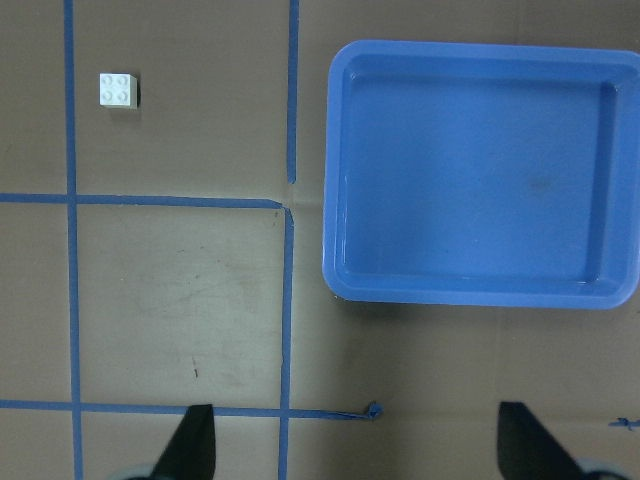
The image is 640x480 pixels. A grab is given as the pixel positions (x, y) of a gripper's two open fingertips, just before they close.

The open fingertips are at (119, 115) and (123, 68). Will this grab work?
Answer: Yes

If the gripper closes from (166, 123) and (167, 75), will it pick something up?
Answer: No

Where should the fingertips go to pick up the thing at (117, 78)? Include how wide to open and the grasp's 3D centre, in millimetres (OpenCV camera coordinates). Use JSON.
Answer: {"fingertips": [[97, 92], [145, 92]], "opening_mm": 53, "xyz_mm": [-220, -159, 500]}

